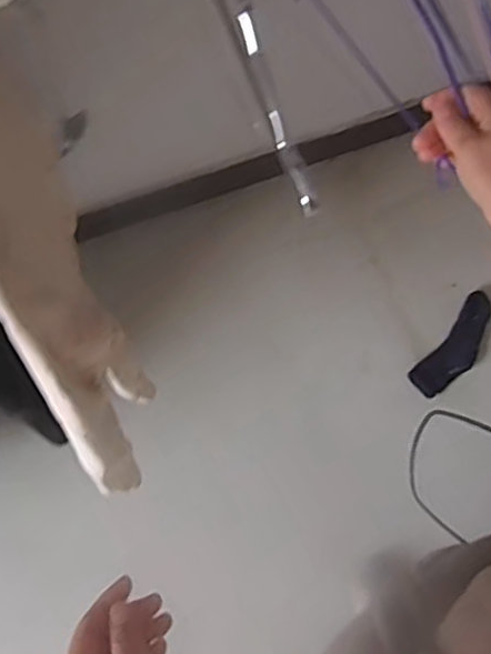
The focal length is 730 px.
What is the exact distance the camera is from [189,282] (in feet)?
5.328

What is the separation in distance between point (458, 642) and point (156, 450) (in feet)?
4.409

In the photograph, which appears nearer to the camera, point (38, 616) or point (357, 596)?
point (357, 596)

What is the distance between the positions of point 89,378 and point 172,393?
76.7 cm

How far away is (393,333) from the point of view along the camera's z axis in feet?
5.001

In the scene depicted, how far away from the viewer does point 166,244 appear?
5.322 ft

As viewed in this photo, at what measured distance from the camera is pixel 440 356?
1.380 metres

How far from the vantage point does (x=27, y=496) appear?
1.436 meters

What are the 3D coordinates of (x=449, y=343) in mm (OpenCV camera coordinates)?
(391, 28, 1390)

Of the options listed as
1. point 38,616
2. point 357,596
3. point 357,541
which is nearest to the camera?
point 357,596

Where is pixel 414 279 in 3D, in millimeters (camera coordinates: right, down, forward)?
(350, -102, 1484)

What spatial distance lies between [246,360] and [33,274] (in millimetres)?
953

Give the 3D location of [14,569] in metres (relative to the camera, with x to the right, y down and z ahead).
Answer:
(-0.420, 0.437, 1.390)

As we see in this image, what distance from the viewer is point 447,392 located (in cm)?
141.1

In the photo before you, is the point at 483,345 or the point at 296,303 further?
the point at 296,303

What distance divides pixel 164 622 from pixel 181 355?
1156 mm

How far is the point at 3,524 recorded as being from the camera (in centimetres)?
139.1

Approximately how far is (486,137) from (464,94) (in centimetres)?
4.6

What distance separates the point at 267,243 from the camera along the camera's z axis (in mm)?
1582

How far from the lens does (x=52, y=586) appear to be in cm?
141.7

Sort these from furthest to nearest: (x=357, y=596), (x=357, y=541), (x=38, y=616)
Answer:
(x=357, y=541) → (x=38, y=616) → (x=357, y=596)

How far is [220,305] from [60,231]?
654mm
